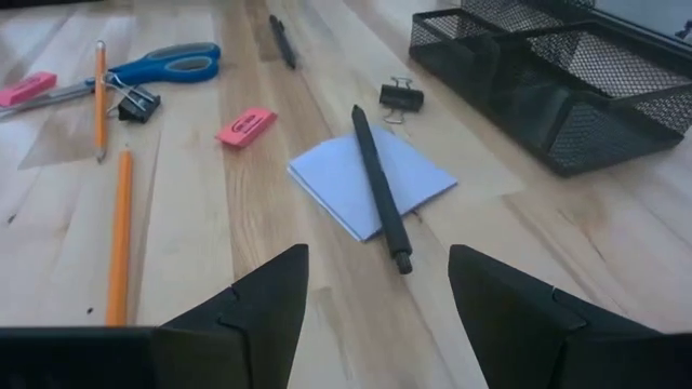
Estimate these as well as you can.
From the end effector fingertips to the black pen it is 89 millimeters.
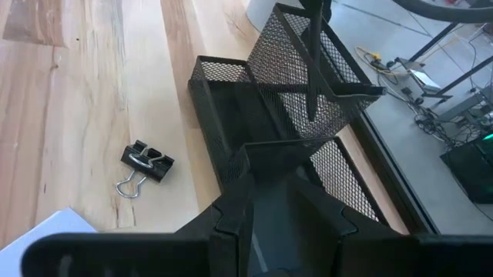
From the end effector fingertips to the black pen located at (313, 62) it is 105 millimeters.
